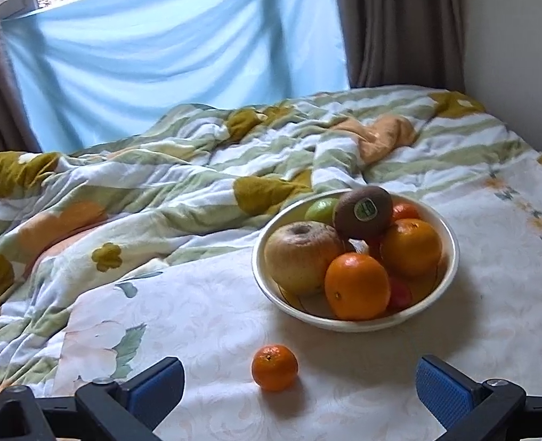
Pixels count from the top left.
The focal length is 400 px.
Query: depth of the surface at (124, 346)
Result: 0.362m
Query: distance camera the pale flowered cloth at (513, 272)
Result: 0.339m
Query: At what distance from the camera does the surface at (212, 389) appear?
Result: 0.305m
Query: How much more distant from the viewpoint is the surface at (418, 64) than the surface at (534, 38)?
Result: 0.518m
